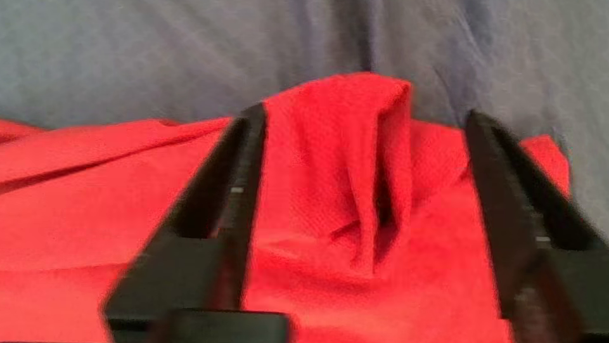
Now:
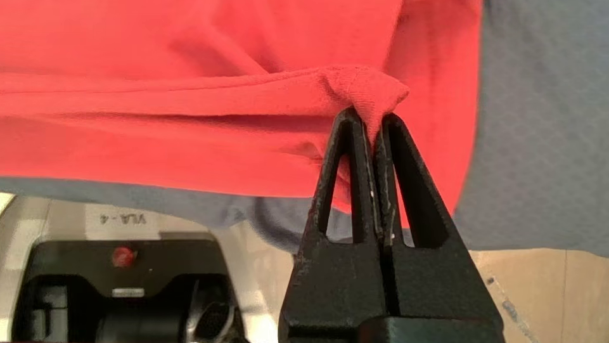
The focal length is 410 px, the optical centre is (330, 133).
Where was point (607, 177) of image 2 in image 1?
out of view
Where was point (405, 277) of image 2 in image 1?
on the gripper
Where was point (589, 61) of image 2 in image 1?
out of view
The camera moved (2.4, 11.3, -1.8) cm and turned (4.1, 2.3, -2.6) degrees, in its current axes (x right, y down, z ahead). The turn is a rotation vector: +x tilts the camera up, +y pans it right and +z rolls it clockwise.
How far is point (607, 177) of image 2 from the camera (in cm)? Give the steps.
Match in image 1: out of view, so can't triangulate
Estimated depth ≈ 20.7 cm
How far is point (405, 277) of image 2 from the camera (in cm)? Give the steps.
Match in image 1: it moves with the camera, so can't triangulate
Estimated depth ≈ 7.8 cm
